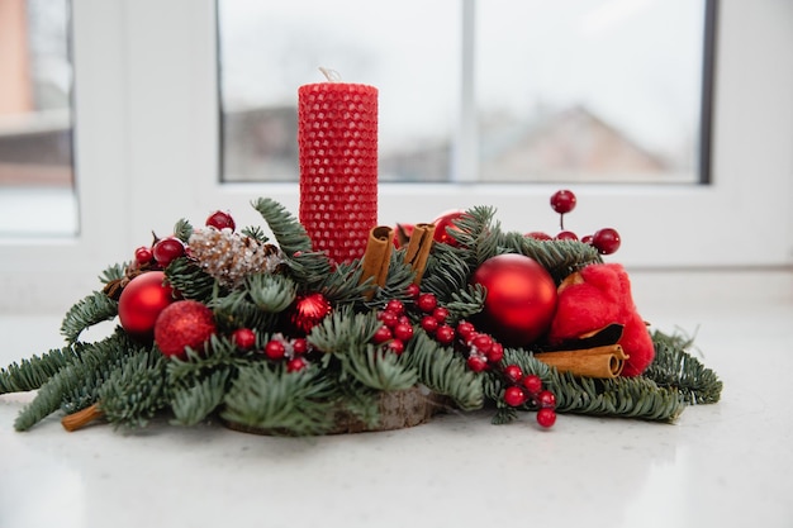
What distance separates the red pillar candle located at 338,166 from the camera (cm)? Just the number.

76.4

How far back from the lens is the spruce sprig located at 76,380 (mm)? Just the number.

733

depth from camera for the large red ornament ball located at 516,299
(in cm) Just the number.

75.2

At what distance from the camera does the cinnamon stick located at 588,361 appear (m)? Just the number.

0.749

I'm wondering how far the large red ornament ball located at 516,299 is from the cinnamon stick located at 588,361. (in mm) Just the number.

63

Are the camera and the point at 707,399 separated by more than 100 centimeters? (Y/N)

N

